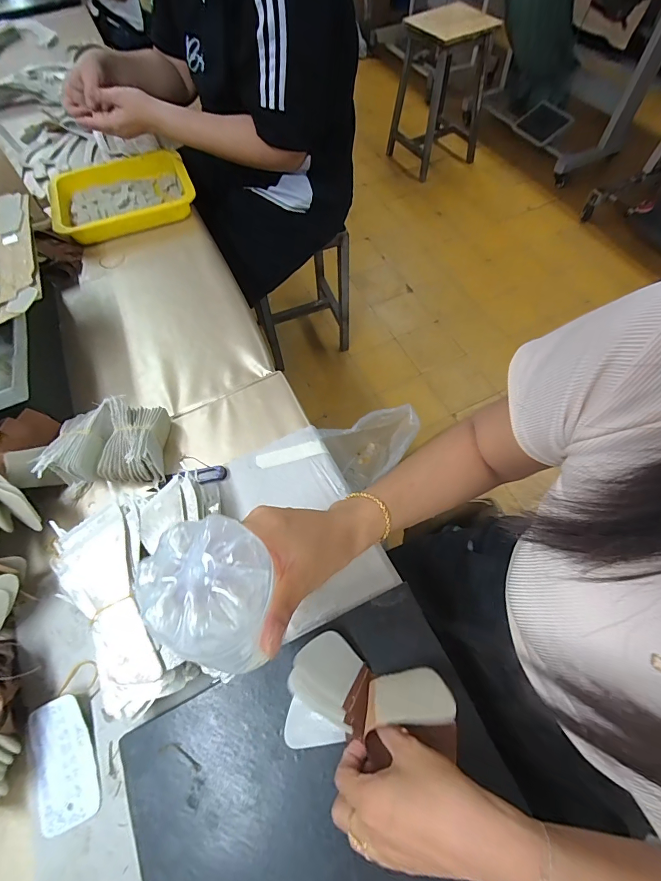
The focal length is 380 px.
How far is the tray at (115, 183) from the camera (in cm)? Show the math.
Opposite edges: (50, 217), (191, 182)
True size ≈ 28.2 cm
Apparent size = √((191 - 50)² + (217 - 182)²) = 145 px
Depth = focal length · true size / apparent size = 380 · 28.2 / 145 = 73.9 cm
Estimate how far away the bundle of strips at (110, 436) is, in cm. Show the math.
Opposite edges: (31, 469), (165, 469)
True size ≈ 16.8 cm
Apparent size = 165 - 31 = 134 px
Depth = focal length · true size / apparent size = 380 · 16.8 / 134 = 47.6 cm
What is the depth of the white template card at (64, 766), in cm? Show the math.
Opposite edges: (56, 698), (72, 829)
True size ≈ 12.4 cm
Apparent size = √((72 - 56)² + (829 - 698)²) = 132 px
Depth = focal length · true size / apparent size = 380 · 12.4 / 132 = 35.7 cm
